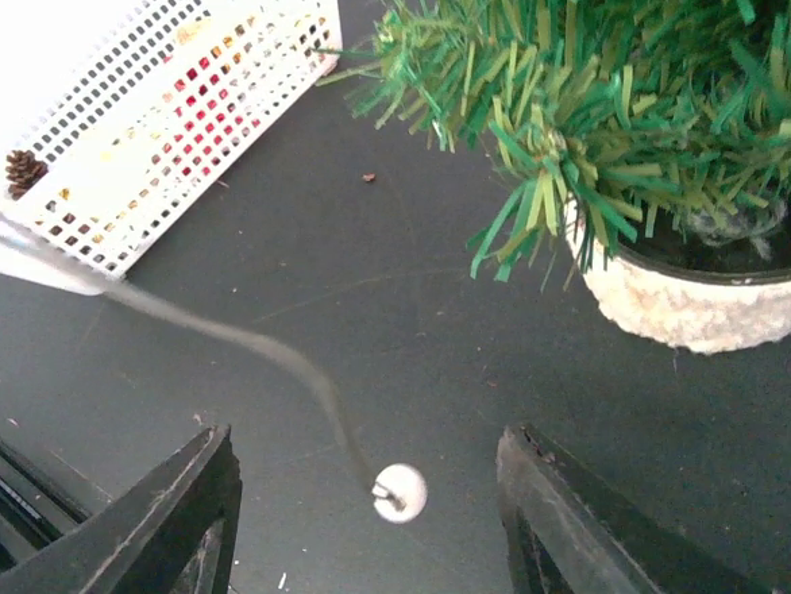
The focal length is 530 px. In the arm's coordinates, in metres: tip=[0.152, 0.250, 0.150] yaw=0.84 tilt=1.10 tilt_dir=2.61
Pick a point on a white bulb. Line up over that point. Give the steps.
White bulb: pixel (400, 479)
Spot straight below the gripper: (502, 556)
Offset right in the picture: about -0.041 m
Offset up in the picture: about 0.032 m
Picture right, in the arm's axes = (cos(yaw), sin(yaw)) = (cos(0.84), sin(0.84)) = (0.667, 0.745)
Picture up, in the arm's axes = (-sin(yaw), cos(yaw)) = (-0.745, 0.667)
Move = offset right * picture right + offset up * picture up = -0.041 * (0.667, 0.745) + 0.032 * (-0.745, 0.667) = (-0.051, -0.009) m
New position = tip + move = (0.152, 0.250) + (-0.051, -0.009) = (0.101, 0.241) m
Distance to move = sqrt((-0.051)^2 + (-0.009)^2) = 0.052 m
Lined up before the move (within 0.02 m)? 0.052 >= 0.02, so no
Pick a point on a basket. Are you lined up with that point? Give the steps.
Basket: pixel (207, 54)
Spot straight below the gripper: (502, 556)
Offset right in the picture: about -0.120 m
Offset up in the picture: about 0.261 m
Picture right, in the arm's axes = (cos(yaw), sin(yaw)) = (cos(0.84), sin(0.84)) = (0.667, 0.745)
Picture up, in the arm's axes = (-sin(yaw), cos(yaw)) = (-0.745, 0.667)
Move = offset right * picture right + offset up * picture up = -0.120 * (0.667, 0.745) + 0.261 * (-0.745, 0.667) = (-0.274, 0.085) m
New position = tip + move = (0.152, 0.250) + (-0.274, 0.085) = (-0.122, 0.335) m
Distance to move = sqrt((-0.274)^2 + 0.085^2) = 0.287 m
Lined up (within 0.02 m)? 0.287 >= 0.02, so no
